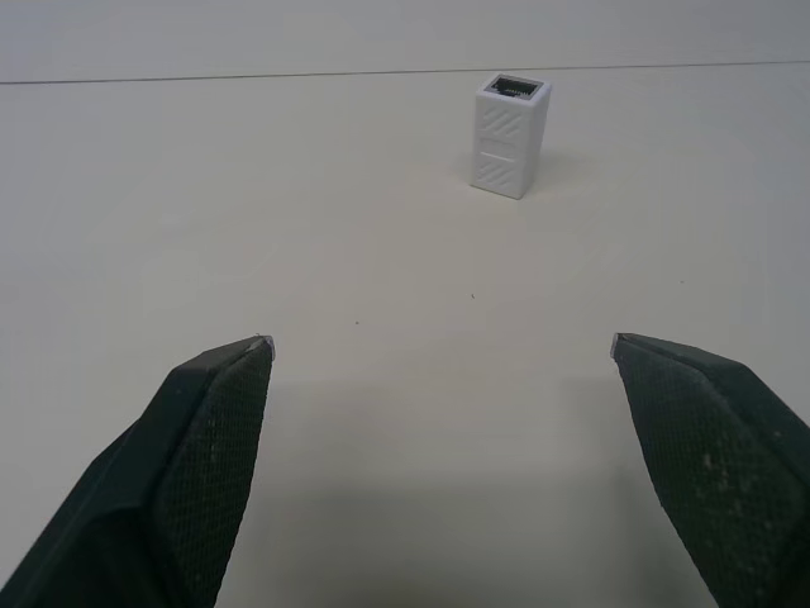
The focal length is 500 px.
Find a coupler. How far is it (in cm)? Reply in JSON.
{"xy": [509, 134], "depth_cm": 16.4}
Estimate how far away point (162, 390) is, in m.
0.071
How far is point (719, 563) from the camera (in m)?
0.067
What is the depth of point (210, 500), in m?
0.069
